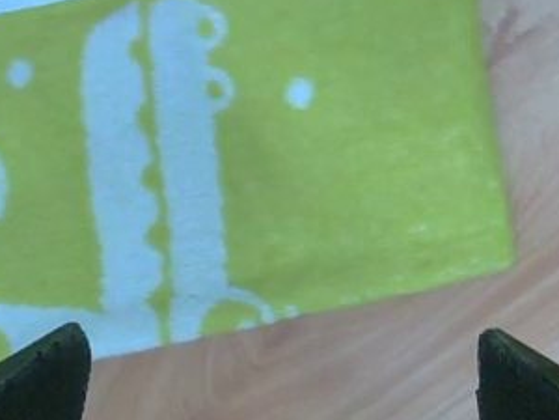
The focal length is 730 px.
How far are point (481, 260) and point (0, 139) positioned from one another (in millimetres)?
175

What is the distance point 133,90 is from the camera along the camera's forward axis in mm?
251

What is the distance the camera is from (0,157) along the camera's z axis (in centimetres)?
26.0

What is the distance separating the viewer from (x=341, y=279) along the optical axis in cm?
26.0

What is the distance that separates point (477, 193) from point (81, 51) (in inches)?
5.69

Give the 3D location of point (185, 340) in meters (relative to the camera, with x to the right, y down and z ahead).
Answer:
(-0.038, 0.052, 0.288)

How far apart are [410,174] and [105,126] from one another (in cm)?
10.7

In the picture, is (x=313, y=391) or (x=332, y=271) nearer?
(x=332, y=271)

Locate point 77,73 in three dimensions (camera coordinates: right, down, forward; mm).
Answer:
(-69, -46, 253)

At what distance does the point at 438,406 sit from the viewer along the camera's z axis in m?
0.287

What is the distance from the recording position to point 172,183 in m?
0.259

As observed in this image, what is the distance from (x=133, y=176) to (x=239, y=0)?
0.230 feet

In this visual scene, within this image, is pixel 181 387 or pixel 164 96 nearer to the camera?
pixel 164 96

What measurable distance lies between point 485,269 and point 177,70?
5.03 inches

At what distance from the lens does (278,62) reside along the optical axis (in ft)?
0.804

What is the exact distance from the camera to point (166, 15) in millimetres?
245

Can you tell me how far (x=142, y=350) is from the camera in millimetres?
266

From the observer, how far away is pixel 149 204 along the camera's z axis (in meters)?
0.261

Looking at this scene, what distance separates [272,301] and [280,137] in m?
0.059

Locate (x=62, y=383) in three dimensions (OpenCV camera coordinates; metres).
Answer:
(-0.039, 0.032, 0.131)

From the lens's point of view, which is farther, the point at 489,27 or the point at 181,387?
the point at 181,387
